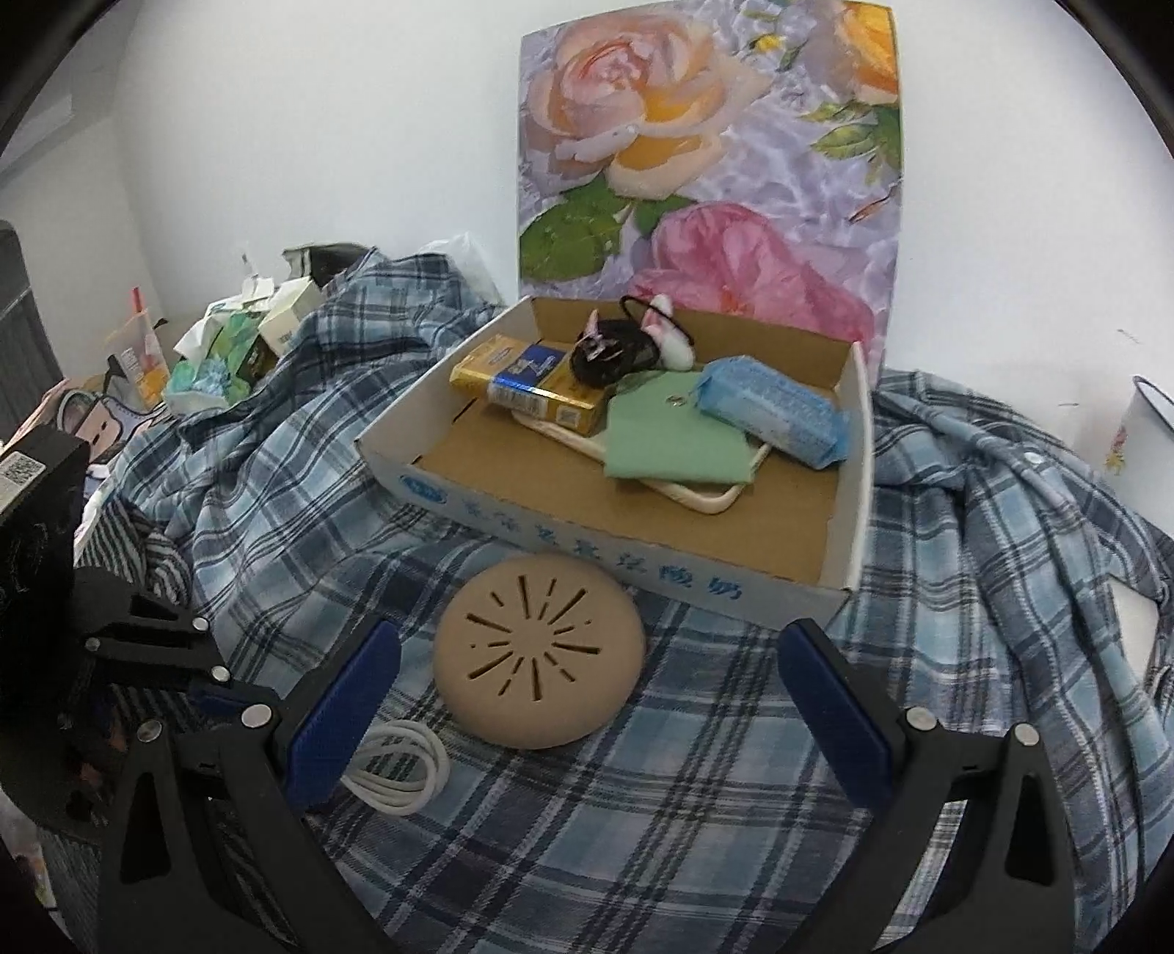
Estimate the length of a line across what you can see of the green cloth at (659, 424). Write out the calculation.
True span ≈ 6.7 cm
Endpoints: (607, 422), (738, 429)
Span in the image = sqrt((738 - 607)^2 + (429 - 422)^2) = 131 px
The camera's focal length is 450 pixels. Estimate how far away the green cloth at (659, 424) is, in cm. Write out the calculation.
Depth = focal length * true span / span in the image = 450 * 6.7 / 131 = 23.0 cm
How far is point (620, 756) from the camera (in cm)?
13.7
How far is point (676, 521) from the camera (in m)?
0.207
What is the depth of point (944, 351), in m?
0.263
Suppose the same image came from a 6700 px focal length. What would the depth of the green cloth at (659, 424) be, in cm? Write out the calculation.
Depth = focal length * true span / span in the image = 6700 * 6.7 / 131 = 342.7 cm
